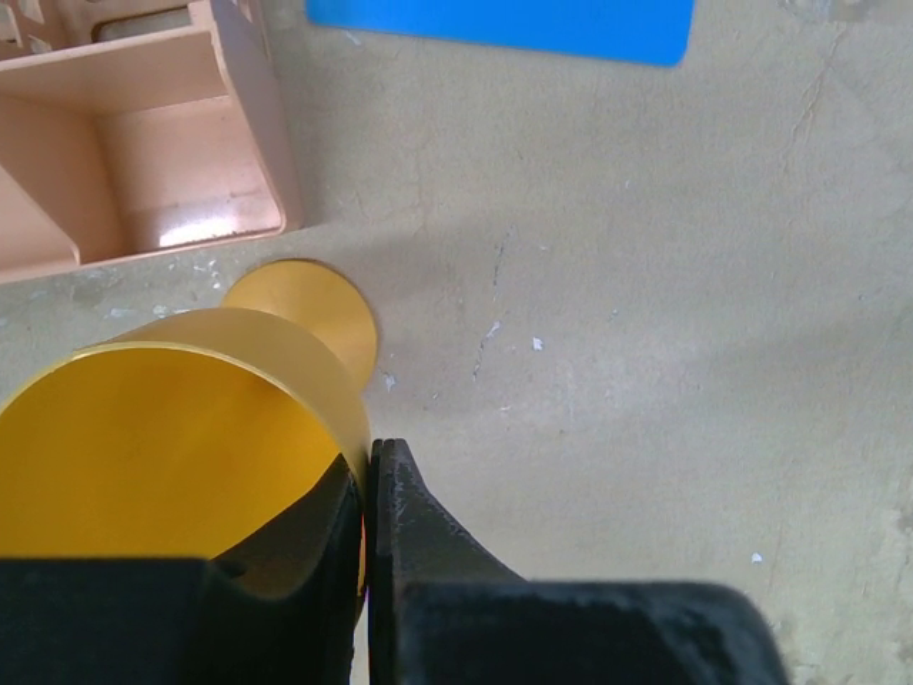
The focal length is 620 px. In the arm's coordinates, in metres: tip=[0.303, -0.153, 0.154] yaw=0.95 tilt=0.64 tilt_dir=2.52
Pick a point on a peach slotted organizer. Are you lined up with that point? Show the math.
Peach slotted organizer: at (27, 149)
Going straight down, the gripper lands at: (394, 344)
Gap right in the picture ≈ -0.126 m
Gap up in the picture ≈ 0.080 m
Picture right, in the arm's axes = (cos(yaw), sin(yaw)) = (cos(0.95), sin(0.95)) = (0.582, 0.813)
Picture up, in the arm's axes = (-sin(yaw), cos(yaw)) = (-0.813, 0.582)
Move = gap right × picture right + gap up × picture up = -0.126 × (0.582, 0.813) + 0.080 × (-0.813, 0.582) = (-0.138, -0.056) m
New position = tip + move = (0.303, -0.153) + (-0.138, -0.056) = (0.165, -0.209) m
Length of the move = √((-0.138)² + (-0.056)²) = 0.149 m
Lined up (within 0.02 m)? 0.149 ≥ 0.02, so no
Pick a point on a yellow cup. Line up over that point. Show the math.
Yellow cup: at (170, 435)
Going straight down, the gripper lands at: (394, 344)
Gap right in the picture ≈ -0.061 m
Gap up in the picture ≈ -0.004 m
Picture right, in the arm's axes = (cos(yaw), sin(yaw)) = (cos(0.95), sin(0.95)) = (0.582, 0.813)
Picture up, in the arm's axes = (-sin(yaw), cos(yaw)) = (-0.813, 0.582)
Move = gap right × picture right + gap up × picture up = -0.061 × (0.582, 0.813) + (-0.004) × (-0.813, 0.582) = (-0.032, -0.052) m
New position = tip + move = (0.303, -0.153) + (-0.032, -0.052) = (0.271, -0.205) m
Length of the move = √((-0.032)² + (-0.052)²) = 0.061 m
Lined up before moving (within 0.02 m)? 0.061 ≥ 0.02, so no
